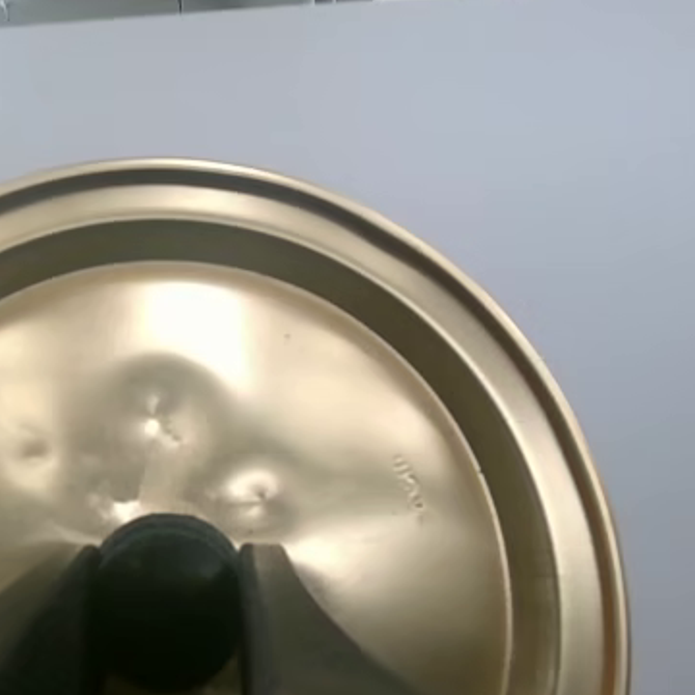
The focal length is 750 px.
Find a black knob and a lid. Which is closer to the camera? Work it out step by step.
Black knob: at (166, 580), depth ≈ 11.9 cm
Lid: at (89, 348), depth ≈ 14.9 cm
Compare the depths: 11.9 < 14.9
Answer: black knob
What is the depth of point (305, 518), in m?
0.14
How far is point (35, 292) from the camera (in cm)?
15.2
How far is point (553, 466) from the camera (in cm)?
14.1
